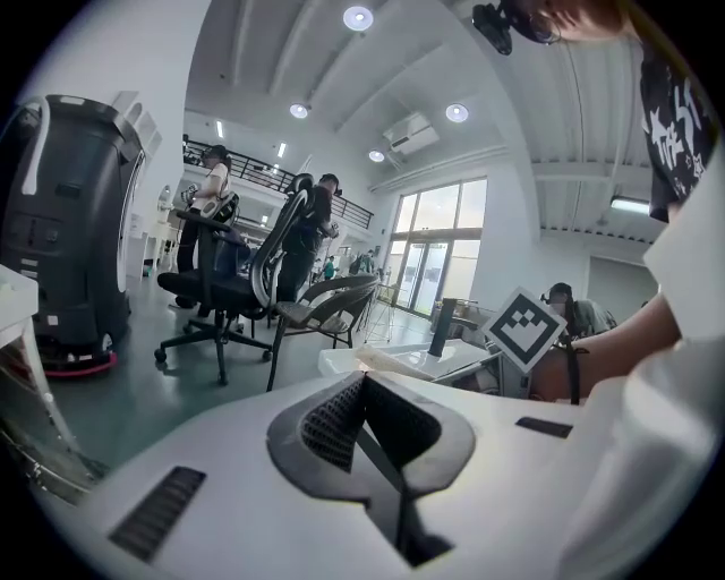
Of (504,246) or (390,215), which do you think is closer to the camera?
(504,246)

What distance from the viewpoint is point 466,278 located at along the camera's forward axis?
3.959 m

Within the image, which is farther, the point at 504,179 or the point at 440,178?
the point at 440,178

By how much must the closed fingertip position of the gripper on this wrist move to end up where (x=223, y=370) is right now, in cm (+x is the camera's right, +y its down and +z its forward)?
(-65.5, 33.1, 51.8)

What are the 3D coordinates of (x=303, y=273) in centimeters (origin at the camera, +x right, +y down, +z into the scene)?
(-59.6, -15.6, 167.1)

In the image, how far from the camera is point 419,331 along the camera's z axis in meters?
3.087

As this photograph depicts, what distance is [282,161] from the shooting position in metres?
4.670

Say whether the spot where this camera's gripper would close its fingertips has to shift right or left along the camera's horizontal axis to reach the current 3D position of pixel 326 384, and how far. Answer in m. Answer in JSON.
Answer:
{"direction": "left", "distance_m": 0.028}

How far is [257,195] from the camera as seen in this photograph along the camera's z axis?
4.369m

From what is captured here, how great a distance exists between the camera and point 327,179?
164.9cm

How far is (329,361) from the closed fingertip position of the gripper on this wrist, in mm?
212

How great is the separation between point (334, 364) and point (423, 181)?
6.524m

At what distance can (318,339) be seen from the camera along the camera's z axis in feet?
5.118

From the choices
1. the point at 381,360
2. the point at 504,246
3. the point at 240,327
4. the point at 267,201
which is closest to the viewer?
the point at 381,360

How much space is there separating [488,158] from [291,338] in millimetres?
5888

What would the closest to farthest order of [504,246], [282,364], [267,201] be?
[282,364] → [504,246] → [267,201]

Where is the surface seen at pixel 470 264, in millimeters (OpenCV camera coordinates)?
(2760, -627, 3931)

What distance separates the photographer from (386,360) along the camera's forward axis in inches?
10.69

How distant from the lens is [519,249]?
2.729 m

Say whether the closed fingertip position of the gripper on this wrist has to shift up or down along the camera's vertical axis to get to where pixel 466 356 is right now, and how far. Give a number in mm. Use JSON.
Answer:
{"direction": "down", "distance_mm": 182}

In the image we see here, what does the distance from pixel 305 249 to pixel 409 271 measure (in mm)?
4439

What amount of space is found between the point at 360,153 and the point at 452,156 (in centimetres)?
336.4

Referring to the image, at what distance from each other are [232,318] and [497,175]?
561.0 centimetres

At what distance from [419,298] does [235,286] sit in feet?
16.232

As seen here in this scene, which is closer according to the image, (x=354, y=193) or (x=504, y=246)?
(x=504, y=246)

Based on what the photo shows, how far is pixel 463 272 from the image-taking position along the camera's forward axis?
4.043 metres

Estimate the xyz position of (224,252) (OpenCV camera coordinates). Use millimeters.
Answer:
(-973, -263, 1013)
